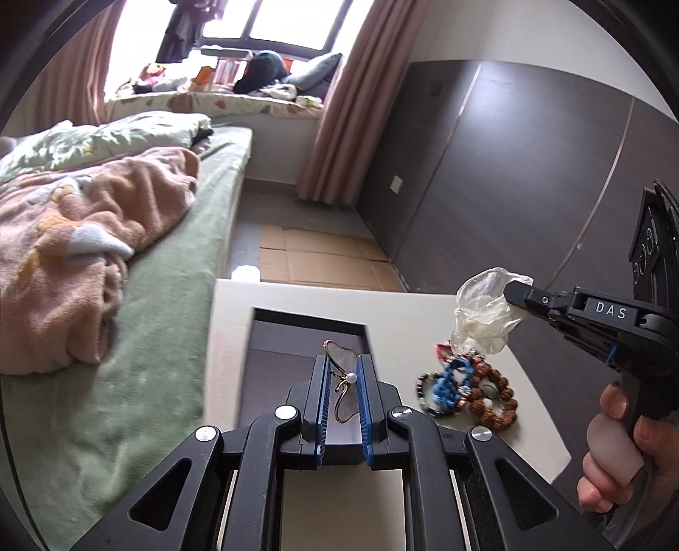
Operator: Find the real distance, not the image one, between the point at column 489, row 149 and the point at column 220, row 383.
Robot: The point at column 489, row 149 and the point at column 220, row 383 sit about 107 centimeters from each other.
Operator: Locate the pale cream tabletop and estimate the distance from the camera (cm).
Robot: column 407, row 310, 38 centimeters
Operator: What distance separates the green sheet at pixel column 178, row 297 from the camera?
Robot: The estimated depth of the green sheet at pixel column 178, row 297 from the camera is 26 centimeters.
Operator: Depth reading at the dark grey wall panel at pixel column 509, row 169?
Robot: Judging by eye, the dark grey wall panel at pixel column 509, row 169 is 69 centimeters from the camera.
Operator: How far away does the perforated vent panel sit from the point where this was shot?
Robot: This image doesn't seem to have a perforated vent panel in it.
